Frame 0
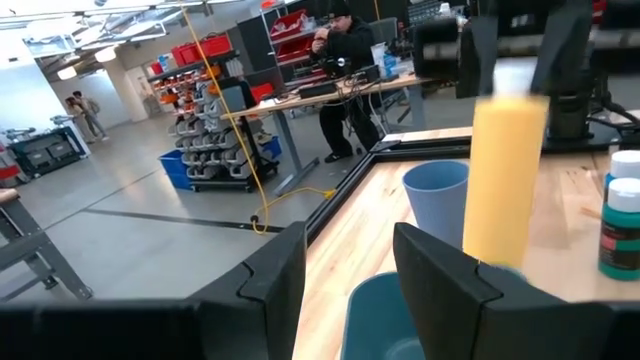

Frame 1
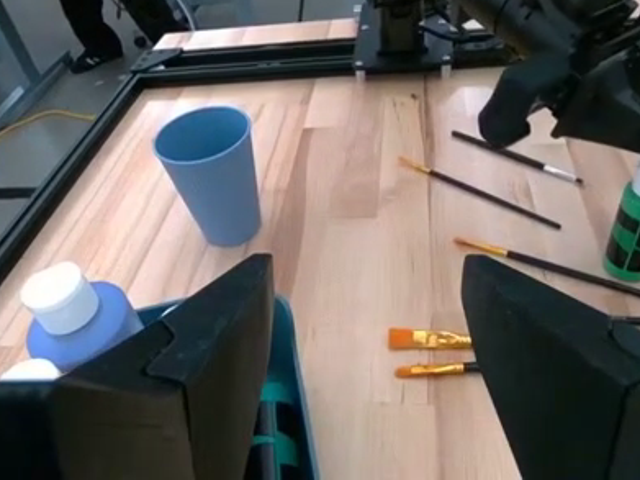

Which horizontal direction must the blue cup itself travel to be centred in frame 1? Right.
